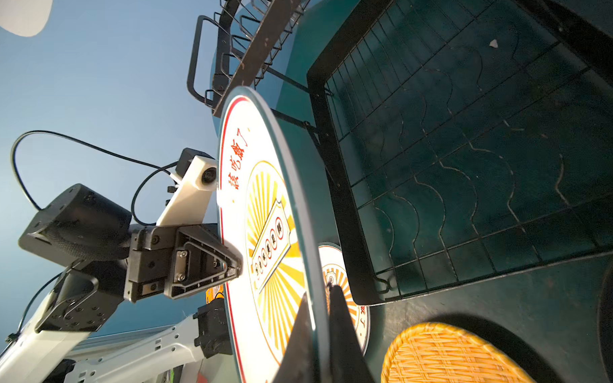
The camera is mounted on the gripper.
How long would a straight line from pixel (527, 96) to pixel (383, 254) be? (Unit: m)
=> Approximately 0.239 m.
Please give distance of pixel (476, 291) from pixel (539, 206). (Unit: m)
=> About 0.100 m.
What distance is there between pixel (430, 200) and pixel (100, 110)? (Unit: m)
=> approx 0.716 m
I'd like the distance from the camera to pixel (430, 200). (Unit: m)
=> About 0.285 m from the camera.
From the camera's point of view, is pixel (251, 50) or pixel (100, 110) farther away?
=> Pixel (100, 110) is deeper.
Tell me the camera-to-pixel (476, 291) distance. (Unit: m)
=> It's about 0.243 m away.
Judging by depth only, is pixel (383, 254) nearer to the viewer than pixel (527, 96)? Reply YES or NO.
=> NO
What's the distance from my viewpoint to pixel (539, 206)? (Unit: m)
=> The depth is 0.205 m.
